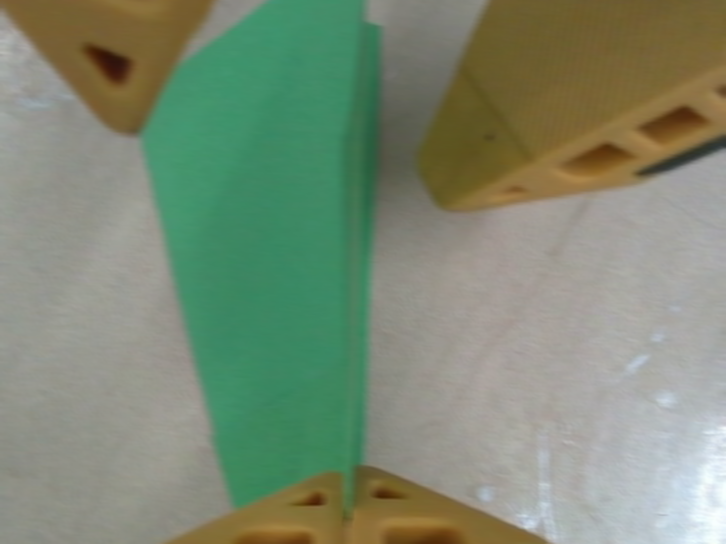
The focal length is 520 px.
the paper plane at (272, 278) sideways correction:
Left: 0.020m.
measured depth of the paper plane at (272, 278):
0.141m.
